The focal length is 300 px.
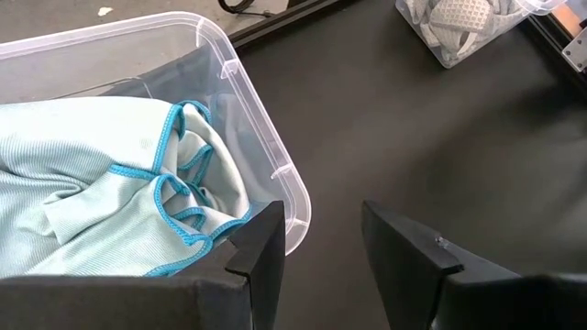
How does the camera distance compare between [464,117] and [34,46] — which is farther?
[464,117]

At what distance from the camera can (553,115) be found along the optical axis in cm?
52.0

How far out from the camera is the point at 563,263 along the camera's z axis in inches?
16.71

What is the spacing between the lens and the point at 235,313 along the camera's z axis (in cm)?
5.0

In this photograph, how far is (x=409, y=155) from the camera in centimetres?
41.3

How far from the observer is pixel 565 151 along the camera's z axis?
498 mm

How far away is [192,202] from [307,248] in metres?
0.153

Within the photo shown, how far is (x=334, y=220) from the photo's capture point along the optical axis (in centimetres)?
35.5

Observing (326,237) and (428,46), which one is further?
(428,46)

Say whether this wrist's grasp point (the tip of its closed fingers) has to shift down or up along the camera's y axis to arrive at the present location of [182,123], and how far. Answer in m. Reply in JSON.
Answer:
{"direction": "up", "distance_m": 0.055}

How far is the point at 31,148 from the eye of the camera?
0.192 meters

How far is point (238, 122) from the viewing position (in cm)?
23.9

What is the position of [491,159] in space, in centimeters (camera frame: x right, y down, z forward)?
(29.8, -1.4, 45.0)

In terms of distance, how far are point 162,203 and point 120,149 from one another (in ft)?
0.156

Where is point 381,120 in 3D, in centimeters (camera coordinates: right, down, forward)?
(12.0, -6.7, 41.8)

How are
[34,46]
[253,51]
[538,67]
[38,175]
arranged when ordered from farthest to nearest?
[538,67], [253,51], [38,175], [34,46]

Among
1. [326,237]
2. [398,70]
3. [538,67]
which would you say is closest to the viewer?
[326,237]

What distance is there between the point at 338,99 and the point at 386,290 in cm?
35.2

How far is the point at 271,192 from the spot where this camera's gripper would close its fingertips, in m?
0.108

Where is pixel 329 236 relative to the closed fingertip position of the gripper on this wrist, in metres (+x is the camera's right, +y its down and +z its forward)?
(0.029, 0.060, 0.238)

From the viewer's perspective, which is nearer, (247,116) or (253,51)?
(247,116)

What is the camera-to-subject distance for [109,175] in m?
0.209

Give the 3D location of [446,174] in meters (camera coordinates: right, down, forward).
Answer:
(0.213, 0.009, 0.419)

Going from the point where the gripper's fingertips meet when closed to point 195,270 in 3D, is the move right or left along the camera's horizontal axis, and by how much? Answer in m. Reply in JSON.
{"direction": "left", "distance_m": 0.031}

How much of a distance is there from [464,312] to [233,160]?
24.6cm

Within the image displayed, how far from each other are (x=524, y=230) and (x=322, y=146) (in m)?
0.322

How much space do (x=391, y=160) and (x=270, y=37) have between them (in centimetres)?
23.8
